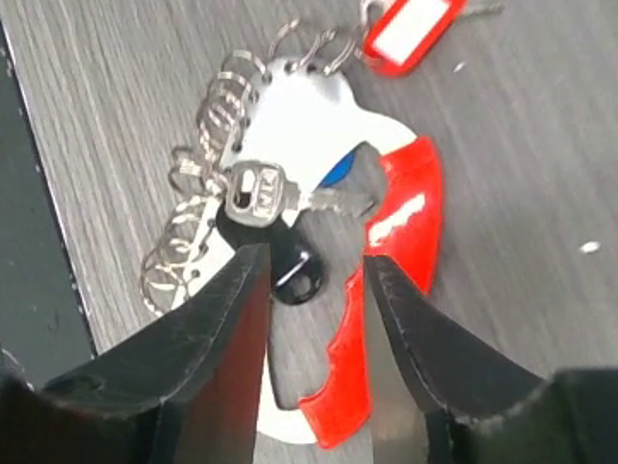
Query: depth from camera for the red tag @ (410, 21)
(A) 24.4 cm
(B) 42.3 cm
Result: (A)
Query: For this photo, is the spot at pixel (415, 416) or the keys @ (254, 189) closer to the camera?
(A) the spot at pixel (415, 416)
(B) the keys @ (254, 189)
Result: (A)
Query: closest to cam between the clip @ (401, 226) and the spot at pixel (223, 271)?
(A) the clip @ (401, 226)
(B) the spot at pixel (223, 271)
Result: (B)
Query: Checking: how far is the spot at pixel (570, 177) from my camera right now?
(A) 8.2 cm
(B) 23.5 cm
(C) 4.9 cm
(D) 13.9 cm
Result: (B)
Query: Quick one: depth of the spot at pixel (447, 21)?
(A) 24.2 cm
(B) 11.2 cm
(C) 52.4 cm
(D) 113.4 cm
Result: (A)
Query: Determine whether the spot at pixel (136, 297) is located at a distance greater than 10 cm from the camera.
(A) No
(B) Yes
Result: (B)
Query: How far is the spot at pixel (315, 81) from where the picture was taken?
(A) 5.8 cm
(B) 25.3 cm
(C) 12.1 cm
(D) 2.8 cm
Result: (B)
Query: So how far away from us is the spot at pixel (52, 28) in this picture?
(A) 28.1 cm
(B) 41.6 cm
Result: (A)
